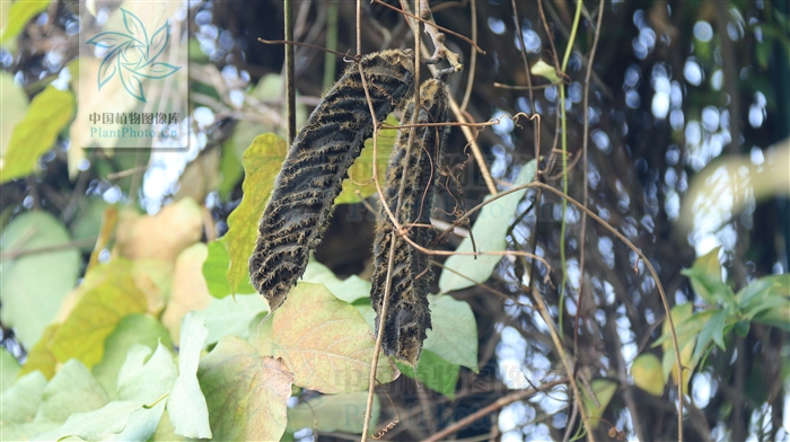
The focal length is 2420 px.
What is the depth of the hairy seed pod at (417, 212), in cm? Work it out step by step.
Edges: (424, 82), (403, 362)
Physical span ≈ 11.1 cm
Span in pixels = √((424 - 403)² + (362 - 82)²) = 281 px
Depth = focal length · physical span / span in pixels = 2420 · 11.1 / 281 = 95.6 cm
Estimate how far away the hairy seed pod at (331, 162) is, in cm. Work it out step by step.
Edges: (397, 49), (257, 292)
Physical span ≈ 11.1 cm
Span in pixels = √((397 - 257)² + (292 - 49)²) = 280 px
Depth = focal length · physical span / span in pixels = 2420 · 11.1 / 280 = 95.9 cm
